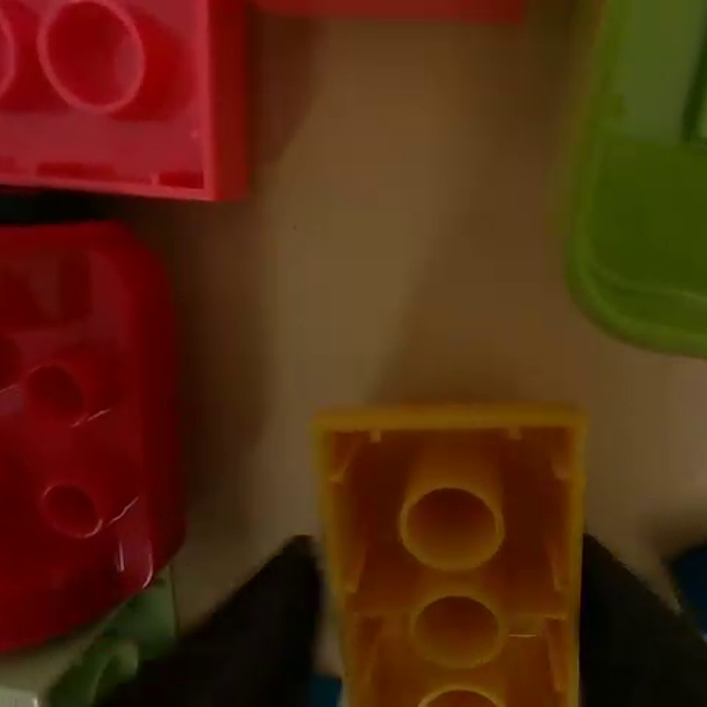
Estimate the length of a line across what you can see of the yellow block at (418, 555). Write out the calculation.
Actual span ≈ 3.4 cm
Edges: (323, 555), (581, 555)
Span in the image = 581 - 323 = 258 px
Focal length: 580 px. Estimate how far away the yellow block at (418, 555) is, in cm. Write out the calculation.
Depth = focal length * actual span / span in the image = 580 * 3.4 / 258 = 7.6 cm
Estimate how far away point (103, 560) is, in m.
0.08
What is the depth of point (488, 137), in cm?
8.1
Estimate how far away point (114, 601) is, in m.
0.08
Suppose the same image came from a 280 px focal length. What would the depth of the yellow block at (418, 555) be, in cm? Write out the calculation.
Depth = focal length * actual span / span in the image = 280 * 3.4 / 258 = 3.7 cm
